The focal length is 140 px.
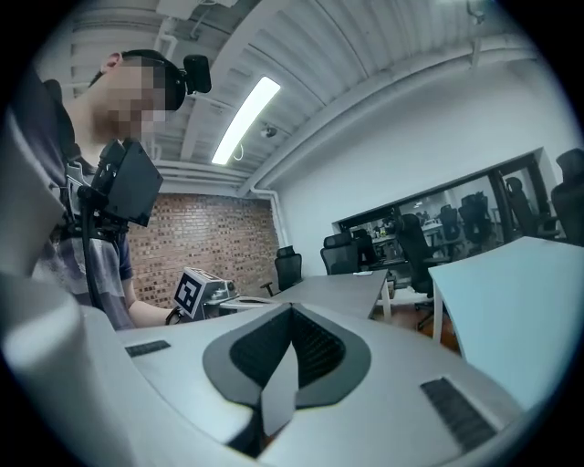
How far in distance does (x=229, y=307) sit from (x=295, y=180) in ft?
8.910

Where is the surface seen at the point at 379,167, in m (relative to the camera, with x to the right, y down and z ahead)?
(1.198, -0.888, 1.607)

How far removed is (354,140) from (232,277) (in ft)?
9.667

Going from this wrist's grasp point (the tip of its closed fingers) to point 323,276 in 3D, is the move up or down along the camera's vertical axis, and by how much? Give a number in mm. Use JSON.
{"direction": "down", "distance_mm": 422}

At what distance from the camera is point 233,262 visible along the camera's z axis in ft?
7.263

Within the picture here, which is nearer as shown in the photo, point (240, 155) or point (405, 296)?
point (405, 296)

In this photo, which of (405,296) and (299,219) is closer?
(405,296)

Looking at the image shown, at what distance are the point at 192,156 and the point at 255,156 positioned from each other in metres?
1.123

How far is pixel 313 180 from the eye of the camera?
2.346 m

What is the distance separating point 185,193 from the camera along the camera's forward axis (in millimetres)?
1875

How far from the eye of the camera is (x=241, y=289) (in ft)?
7.134

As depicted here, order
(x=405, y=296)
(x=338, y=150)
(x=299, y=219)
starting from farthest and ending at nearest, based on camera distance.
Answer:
(x=299, y=219) → (x=338, y=150) → (x=405, y=296)

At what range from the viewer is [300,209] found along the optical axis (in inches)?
101.95

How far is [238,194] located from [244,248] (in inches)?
42.52

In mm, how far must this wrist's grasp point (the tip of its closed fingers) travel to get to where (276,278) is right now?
2854

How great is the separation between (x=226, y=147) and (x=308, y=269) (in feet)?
7.674

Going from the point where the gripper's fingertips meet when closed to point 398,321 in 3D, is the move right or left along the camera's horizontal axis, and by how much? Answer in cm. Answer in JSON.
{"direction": "right", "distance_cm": 117.9}

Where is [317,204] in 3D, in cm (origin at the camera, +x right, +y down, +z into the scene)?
(42.9, -46.7, 233.7)

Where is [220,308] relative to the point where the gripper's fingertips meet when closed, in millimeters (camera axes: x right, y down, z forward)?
(-99, 60, 65)

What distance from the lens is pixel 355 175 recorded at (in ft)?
6.071

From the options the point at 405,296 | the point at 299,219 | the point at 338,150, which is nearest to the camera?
the point at 405,296

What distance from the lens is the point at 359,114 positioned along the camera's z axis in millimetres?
1203

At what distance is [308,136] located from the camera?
149.6 cm

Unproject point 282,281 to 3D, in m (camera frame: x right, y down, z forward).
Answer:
(-0.167, 0.831, 2.191)

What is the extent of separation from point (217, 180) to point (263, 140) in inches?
40.65

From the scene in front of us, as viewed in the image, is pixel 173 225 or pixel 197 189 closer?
pixel 173 225

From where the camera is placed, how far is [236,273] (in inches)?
86.80
